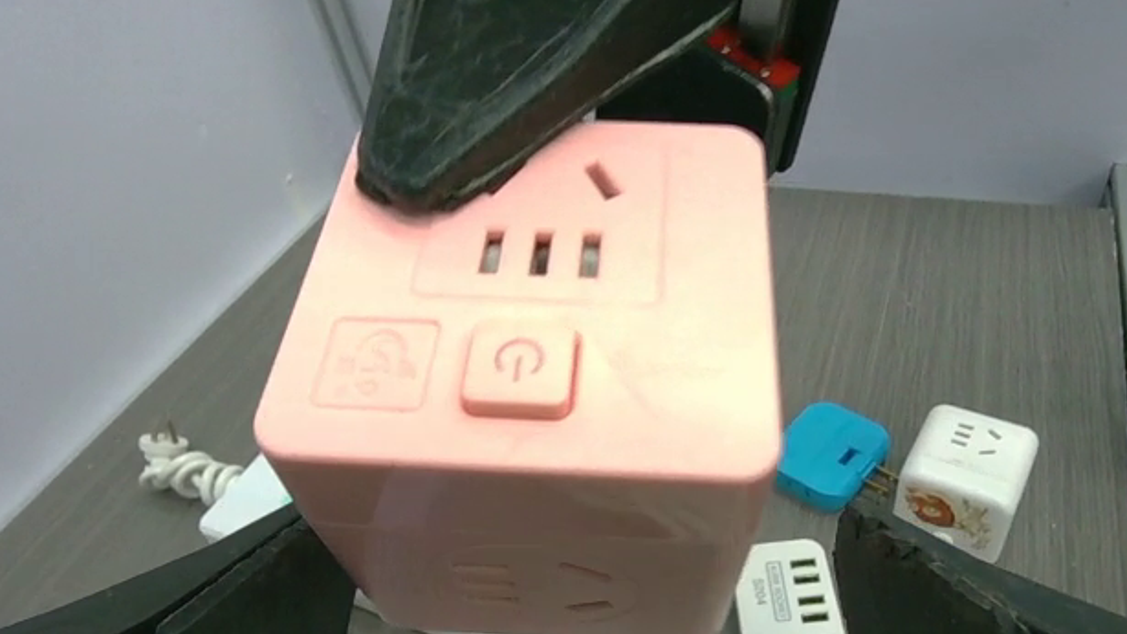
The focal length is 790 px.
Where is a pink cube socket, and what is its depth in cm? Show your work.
Location: (521, 426)
Edge pixels: (268, 382), (777, 382)
Size in the image = 777 - 268 = 509 px
Physical size ~ 5.8 cm
Depth = focal length * physical size / size in the image = 790 * 5.8 / 509 = 9.0 cm
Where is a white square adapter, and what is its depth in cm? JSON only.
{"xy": [973, 449], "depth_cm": 40.6}
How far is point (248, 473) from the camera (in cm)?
51.0
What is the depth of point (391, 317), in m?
0.095
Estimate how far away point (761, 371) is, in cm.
9.1
